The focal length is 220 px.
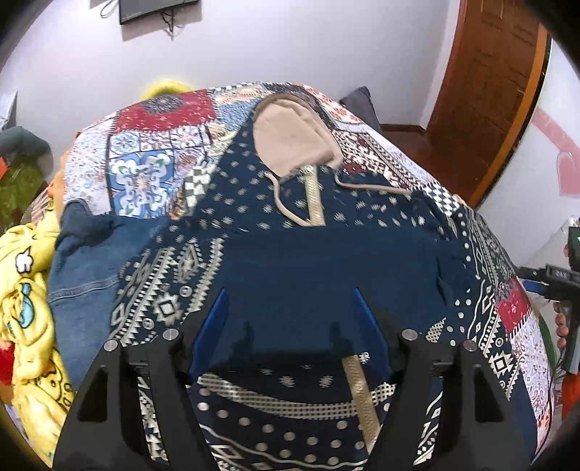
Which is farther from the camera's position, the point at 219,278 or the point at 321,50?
the point at 321,50

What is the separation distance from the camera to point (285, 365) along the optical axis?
0.167m

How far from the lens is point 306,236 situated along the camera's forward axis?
225mm

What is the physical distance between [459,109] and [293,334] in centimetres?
211.3

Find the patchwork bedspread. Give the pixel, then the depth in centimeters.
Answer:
[145,174], 33.4 centimeters

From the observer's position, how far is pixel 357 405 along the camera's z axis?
140mm

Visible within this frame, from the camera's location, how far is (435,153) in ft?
5.203

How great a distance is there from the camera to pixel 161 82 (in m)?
0.776

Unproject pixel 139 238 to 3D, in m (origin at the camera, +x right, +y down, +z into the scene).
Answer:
(-0.238, 0.008, 0.290)

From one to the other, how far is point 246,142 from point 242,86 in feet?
0.990

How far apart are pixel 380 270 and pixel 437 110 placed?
2132 millimetres

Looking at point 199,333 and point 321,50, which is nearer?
point 199,333

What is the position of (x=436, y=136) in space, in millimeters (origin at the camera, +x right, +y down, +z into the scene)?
(1361, -915, 1589)

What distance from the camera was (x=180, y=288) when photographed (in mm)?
207

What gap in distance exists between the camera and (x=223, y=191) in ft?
0.908

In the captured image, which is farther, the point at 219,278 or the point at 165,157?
the point at 165,157

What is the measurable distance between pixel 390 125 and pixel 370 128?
1.441 meters

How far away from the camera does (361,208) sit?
9.79 inches
